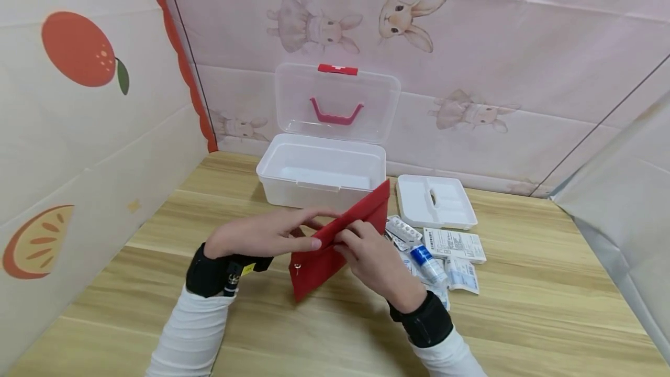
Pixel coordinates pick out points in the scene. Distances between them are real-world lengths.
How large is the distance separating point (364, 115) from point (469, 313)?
51.0 centimetres

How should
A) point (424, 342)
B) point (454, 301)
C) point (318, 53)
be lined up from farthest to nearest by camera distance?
point (318, 53), point (454, 301), point (424, 342)

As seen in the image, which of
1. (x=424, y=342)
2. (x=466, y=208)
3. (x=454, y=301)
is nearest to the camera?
(x=424, y=342)

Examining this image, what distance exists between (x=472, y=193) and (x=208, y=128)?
2.460 feet

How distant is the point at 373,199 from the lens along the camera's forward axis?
447 mm

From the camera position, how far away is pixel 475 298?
0.48 m

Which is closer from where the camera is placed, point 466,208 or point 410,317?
point 410,317

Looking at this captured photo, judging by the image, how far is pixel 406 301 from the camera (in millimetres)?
319

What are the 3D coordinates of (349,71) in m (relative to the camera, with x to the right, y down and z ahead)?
(0.021, -0.266, 0.516)

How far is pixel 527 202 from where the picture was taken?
2.241 ft

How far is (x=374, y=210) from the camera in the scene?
1.500 feet

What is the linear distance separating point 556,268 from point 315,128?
0.64m

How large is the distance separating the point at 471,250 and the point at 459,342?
25.3 cm

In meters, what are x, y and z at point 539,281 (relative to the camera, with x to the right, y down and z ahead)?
(0.404, 0.206, 0.507)

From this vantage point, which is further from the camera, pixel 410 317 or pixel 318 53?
pixel 318 53

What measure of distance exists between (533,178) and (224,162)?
33.30 inches

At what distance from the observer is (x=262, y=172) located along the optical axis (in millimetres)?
553

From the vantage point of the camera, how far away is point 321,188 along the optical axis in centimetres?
51.8

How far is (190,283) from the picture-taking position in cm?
29.6

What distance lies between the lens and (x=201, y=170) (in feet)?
2.18

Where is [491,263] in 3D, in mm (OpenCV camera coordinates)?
(319, 173, 528)

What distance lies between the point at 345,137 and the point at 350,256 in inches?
15.19
